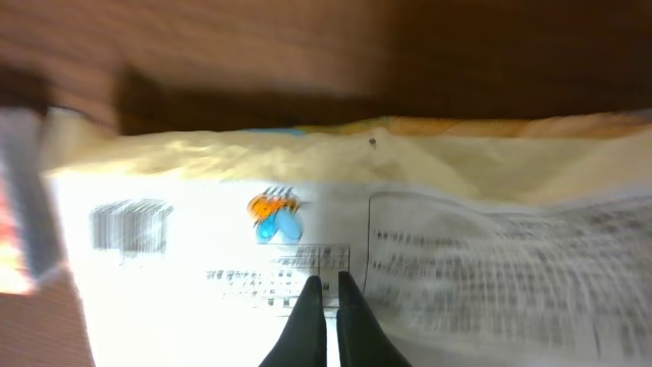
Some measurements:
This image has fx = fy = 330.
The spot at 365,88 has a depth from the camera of 0.117 m.
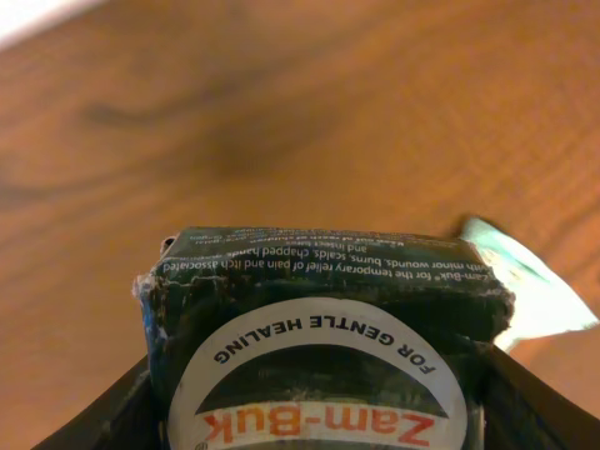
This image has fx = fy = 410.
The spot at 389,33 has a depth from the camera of 0.292 m.
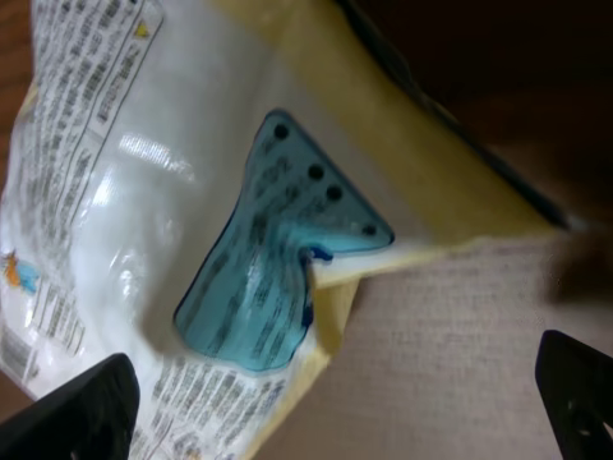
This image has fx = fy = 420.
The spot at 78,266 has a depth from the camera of 0.103 m.
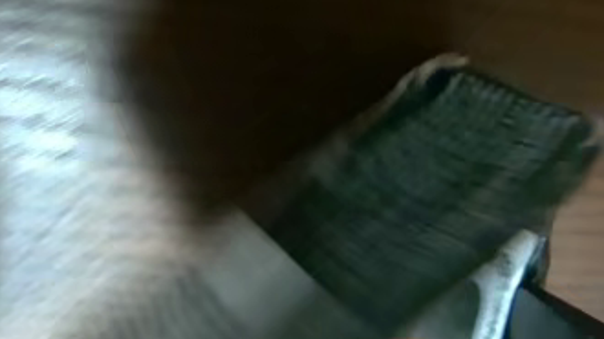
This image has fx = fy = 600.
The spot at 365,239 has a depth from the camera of 0.092 m.
